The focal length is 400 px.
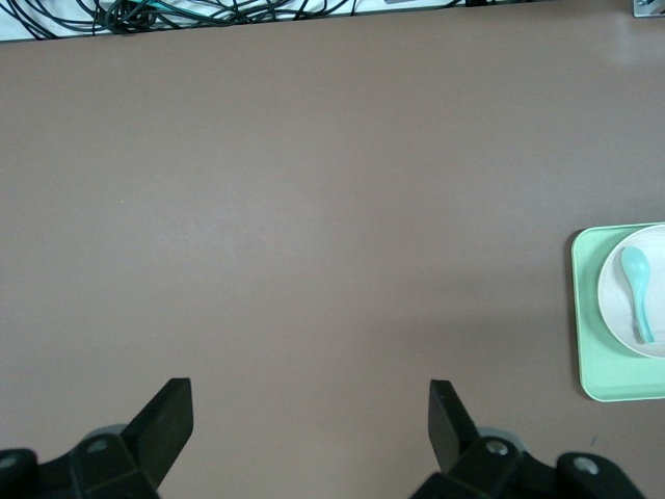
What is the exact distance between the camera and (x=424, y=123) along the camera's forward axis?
24.22 inches

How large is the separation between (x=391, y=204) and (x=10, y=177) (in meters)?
0.602

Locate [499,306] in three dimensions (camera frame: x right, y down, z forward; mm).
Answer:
(250, 80, 614)

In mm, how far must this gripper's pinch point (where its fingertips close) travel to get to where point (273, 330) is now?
470

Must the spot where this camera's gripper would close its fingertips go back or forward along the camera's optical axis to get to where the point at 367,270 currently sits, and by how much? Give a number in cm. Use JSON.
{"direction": "forward", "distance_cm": 45.5}

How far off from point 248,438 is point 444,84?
2.049ft

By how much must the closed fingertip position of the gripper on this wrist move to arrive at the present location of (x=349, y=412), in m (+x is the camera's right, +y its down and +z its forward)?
(0.032, 0.182, 0.456)

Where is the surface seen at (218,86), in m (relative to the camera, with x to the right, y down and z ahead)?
(-0.182, -0.260, 0.623)

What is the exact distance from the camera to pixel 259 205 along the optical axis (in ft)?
2.050

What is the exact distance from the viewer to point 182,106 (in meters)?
0.625

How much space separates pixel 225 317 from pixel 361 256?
0.755 feet

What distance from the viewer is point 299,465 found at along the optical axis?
0.623 meters

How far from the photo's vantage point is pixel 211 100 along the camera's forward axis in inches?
24.56

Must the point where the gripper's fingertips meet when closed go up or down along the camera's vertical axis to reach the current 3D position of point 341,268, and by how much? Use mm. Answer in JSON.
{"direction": "up", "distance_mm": 40}

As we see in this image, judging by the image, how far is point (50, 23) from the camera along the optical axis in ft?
2.071

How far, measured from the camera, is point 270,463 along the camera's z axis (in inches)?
24.58

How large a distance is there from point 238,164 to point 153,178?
0.447 ft

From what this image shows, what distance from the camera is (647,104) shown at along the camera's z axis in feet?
1.985

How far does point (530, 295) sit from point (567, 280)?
0.202 ft

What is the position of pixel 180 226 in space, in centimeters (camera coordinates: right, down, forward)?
(-24.3, -4.4, 62.8)

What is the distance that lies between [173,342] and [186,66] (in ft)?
1.420

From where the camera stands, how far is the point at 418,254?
61.7 cm
